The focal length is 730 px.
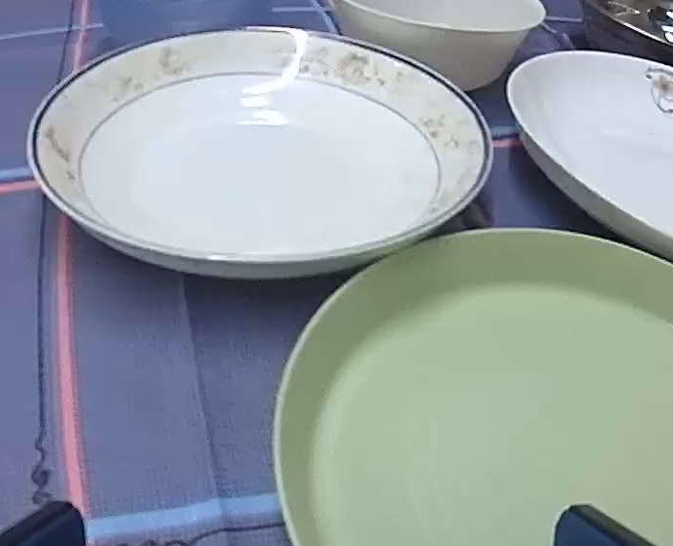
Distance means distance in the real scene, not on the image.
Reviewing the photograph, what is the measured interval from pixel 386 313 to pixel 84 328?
0.093 m

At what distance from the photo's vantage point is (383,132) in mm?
302

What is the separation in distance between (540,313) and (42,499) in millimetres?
164

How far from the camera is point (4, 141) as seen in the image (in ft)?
0.955

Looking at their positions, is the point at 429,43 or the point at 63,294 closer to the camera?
the point at 63,294

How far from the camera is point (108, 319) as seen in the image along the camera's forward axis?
217 millimetres

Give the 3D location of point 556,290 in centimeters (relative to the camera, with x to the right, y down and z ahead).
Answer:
(7.5, 0.5, 23.9)

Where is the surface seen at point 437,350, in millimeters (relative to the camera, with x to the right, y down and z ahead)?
(31, 23, 217)

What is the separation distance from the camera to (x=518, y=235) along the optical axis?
0.239m

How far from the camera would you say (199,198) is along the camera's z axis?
26.5cm

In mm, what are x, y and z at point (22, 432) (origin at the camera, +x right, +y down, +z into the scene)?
(-86, 43, 182)

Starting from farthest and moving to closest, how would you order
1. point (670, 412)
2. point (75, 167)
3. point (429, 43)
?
point (429, 43), point (75, 167), point (670, 412)

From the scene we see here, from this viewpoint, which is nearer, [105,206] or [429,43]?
[105,206]

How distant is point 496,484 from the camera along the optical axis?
18.3 cm

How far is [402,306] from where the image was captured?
0.727 feet

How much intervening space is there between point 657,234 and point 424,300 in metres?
0.087

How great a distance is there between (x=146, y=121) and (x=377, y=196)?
0.104m

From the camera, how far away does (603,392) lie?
21.1cm

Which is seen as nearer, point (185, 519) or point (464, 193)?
point (185, 519)

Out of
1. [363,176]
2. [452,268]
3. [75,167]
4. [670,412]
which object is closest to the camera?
[670,412]

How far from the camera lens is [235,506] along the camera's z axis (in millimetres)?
172

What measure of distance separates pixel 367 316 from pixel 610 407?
0.259 ft
